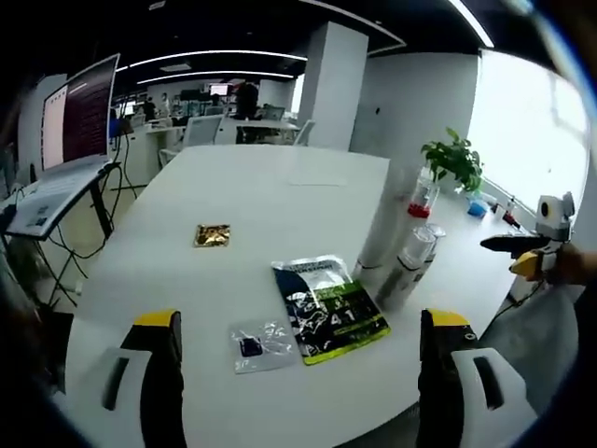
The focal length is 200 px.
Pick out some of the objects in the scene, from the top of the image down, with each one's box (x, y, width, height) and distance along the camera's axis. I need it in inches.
1. white office chair: [263, 106, 22, 15]; 133.0 in
2. white office chair: [159, 115, 65, 52]; 56.2 in
3. white office chair: [293, 119, 22, 27]; 76.7 in
4. green potted plant: [421, 127, 61, 64]; 28.7 in
5. clear plastic bottle: [408, 168, 31, 50]; 8.8 in
6. gold foil packet: [193, 225, 37, 22]; 12.7 in
7. clear plastic bottle: [375, 225, 62, 84]; 7.9 in
8. black green snack pouch: [271, 256, 120, 109]; 8.9 in
9. small clear plastic bag: [229, 320, 69, 54]; 7.1 in

